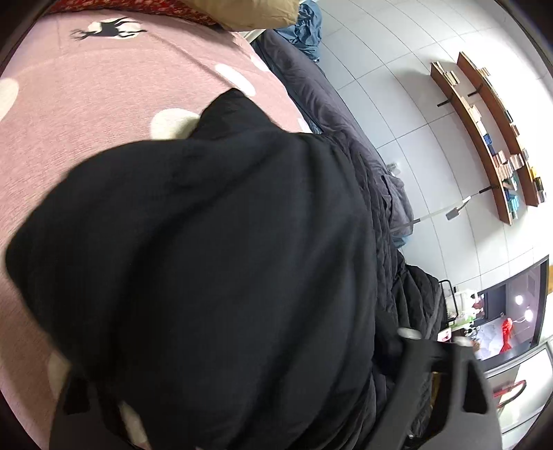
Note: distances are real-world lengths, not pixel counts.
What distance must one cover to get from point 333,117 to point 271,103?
703 mm

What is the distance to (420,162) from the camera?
121.5cm

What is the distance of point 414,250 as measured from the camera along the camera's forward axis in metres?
1.347

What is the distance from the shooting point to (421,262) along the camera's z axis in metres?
1.327

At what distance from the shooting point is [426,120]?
1101mm

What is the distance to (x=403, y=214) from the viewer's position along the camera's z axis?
0.826 m

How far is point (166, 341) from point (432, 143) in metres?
1.713

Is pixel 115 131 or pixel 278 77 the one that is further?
pixel 278 77

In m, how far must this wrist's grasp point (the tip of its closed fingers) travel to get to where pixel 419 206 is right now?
1.572

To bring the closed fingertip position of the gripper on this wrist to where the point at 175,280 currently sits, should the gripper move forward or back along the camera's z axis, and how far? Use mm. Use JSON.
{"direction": "back", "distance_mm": 71}

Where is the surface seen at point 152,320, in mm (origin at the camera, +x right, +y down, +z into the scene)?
(-37, 26, 51)

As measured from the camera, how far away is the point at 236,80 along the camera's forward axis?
236 mm

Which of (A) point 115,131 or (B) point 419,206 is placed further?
(B) point 419,206

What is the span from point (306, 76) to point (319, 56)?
0.978 meters

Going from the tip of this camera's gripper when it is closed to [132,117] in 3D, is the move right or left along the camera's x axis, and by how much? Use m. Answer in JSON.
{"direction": "left", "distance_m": 0.105}

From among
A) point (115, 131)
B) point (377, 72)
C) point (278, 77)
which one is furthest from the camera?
point (377, 72)

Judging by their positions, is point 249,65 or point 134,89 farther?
point 249,65

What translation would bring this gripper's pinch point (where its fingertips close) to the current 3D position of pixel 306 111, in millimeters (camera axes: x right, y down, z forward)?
(147, -614, 766)

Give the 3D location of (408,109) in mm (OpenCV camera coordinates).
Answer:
(990, -918, 1161)

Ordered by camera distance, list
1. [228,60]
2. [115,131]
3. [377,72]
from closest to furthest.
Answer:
[115,131] < [228,60] < [377,72]

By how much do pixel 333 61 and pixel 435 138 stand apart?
108.8cm

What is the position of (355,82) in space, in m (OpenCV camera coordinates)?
(0.653, -1.231, 1.337)

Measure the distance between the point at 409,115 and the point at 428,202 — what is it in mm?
666

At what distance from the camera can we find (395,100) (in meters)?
1.199

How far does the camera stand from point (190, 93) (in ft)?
0.529

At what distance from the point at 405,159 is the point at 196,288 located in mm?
1658

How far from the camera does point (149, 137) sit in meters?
0.120
